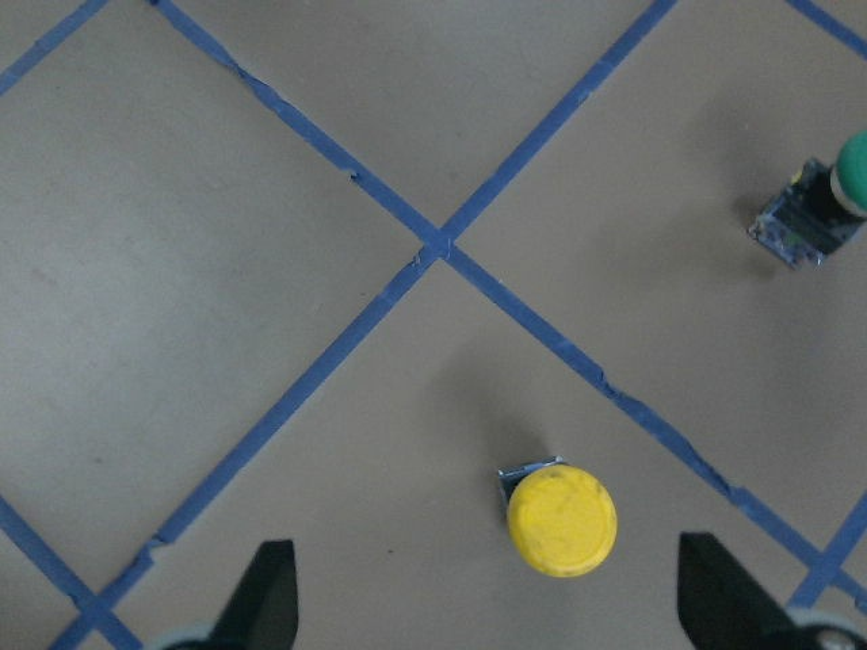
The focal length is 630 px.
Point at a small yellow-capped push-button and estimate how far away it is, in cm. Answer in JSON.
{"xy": [561, 508], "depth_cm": 24.5}
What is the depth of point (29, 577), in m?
0.30
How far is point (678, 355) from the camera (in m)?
0.31
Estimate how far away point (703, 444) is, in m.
0.30
